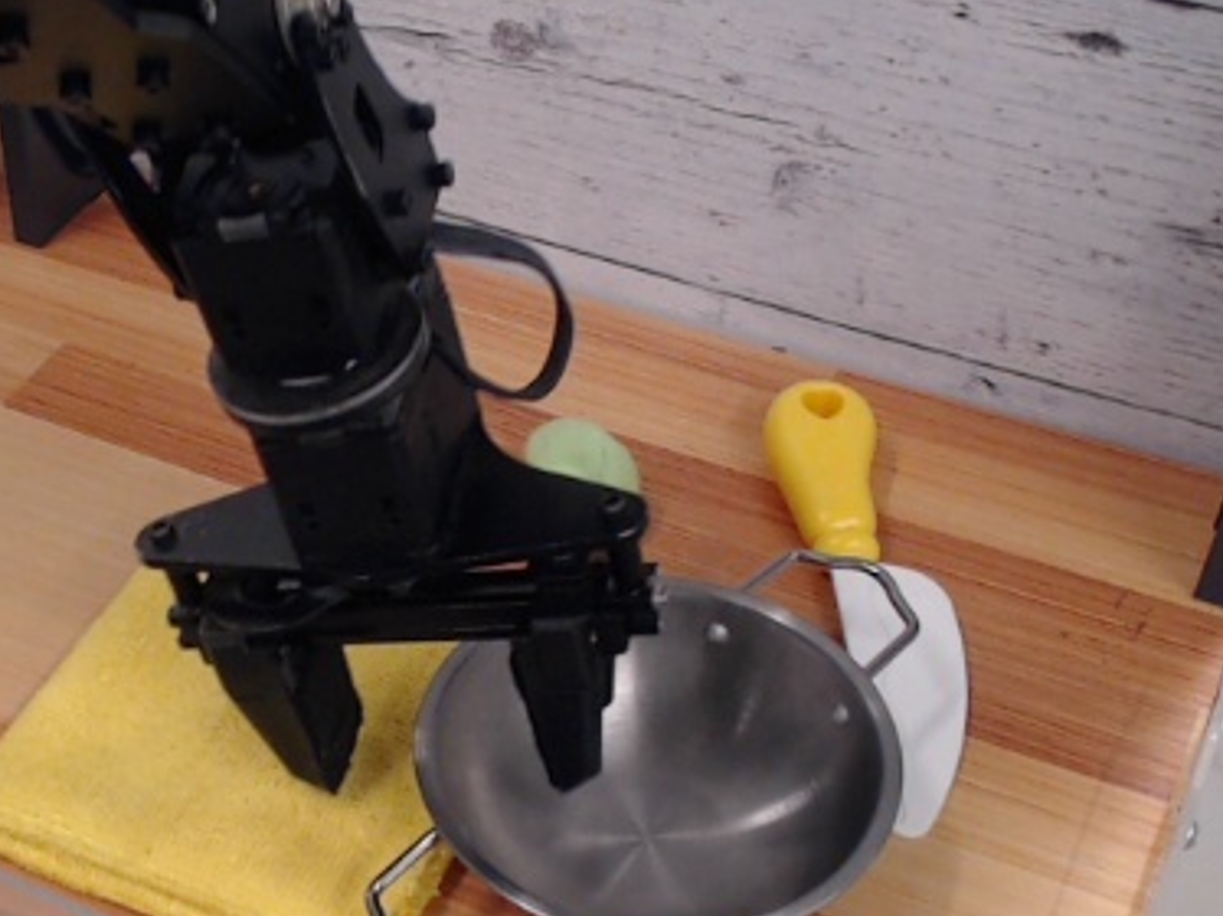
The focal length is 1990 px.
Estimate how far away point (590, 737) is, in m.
0.40
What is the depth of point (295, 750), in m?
0.42
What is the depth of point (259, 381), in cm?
34.9
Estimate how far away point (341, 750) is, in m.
0.43
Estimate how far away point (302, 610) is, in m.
0.40
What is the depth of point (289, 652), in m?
0.40
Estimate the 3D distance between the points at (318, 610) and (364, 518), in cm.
3.6
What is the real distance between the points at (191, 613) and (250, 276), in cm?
9.6
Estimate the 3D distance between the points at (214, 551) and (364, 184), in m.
0.10
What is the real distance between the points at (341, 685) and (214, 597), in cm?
4.3
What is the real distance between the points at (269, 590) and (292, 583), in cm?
0.5
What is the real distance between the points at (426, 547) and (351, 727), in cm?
7.7
